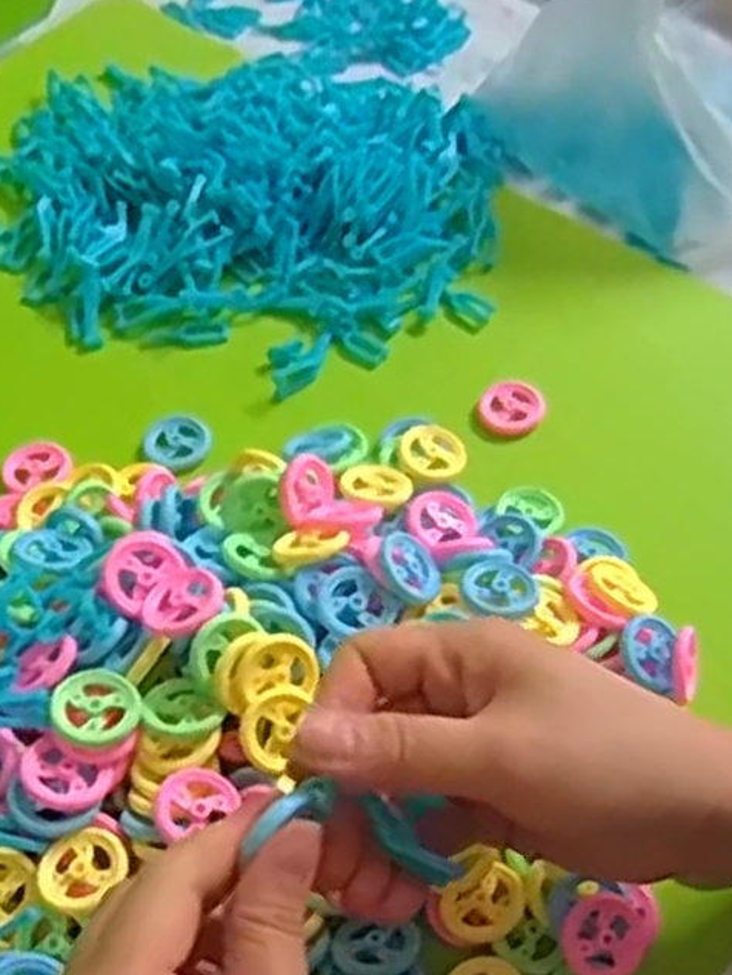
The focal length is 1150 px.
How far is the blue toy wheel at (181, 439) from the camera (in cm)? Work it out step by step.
Endpoints: (141, 443), (213, 443)
Physical size: about 3.3 cm
Apparent size = 213 - 141 = 72 px
Depth = focal length * physical size / apparent size = 1150 * 3.3 / 72 = 52.7 cm
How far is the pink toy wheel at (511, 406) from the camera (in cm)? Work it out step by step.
Endpoints: (474, 409), (547, 409)
Physical size: about 3.4 cm
Apparent size = 547 - 474 = 73 px
Depth = focal length * physical size / apparent size = 1150 * 3.4 / 73 = 53.6 cm
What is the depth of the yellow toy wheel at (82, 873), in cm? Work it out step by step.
Endpoints: (115, 832), (47, 906)
Physical size: about 3.5 cm
Apparent size = sqrt((115 - 47)^2 + (906 - 832)^2) = 100 px
Depth = focal length * physical size / apparent size = 1150 * 3.5 / 100 = 40.2 cm
